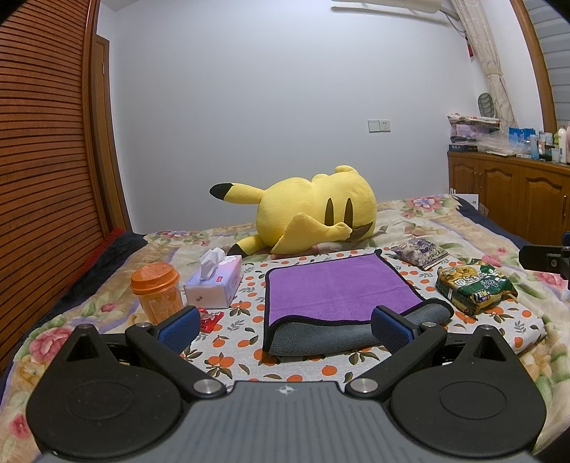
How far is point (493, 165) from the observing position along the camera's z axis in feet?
4.077

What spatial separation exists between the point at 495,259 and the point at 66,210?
1.331m

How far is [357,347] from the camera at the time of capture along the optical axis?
1.197 feet

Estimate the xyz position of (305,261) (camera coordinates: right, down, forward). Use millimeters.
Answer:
(48, 39, 708)

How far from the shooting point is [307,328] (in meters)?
0.370

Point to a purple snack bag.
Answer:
(420, 253)

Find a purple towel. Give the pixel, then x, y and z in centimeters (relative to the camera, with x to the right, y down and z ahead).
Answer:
(335, 285), at (10.2, 8.1, 55.4)

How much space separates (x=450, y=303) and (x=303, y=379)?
12.15 inches

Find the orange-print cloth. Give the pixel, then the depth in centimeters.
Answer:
(285, 360), 36.3 centimeters

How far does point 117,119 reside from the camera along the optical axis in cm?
159.7

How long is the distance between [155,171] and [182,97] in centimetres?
59.0

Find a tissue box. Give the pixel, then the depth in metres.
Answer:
(216, 285), 0.505 metres

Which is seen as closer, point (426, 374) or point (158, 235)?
point (426, 374)

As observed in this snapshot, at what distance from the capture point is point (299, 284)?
0.581 meters

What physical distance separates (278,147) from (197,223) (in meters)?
0.809

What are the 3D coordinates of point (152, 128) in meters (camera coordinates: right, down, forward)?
(-1.007, -0.885, 1.649)

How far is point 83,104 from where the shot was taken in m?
0.673

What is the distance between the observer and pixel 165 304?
372 millimetres

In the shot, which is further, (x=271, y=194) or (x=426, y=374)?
(x=271, y=194)

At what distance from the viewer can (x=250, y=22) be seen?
4.632 feet

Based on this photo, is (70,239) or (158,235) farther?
(158,235)

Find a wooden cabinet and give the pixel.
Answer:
(517, 192)

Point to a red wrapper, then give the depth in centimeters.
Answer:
(210, 317), 47.2 centimeters
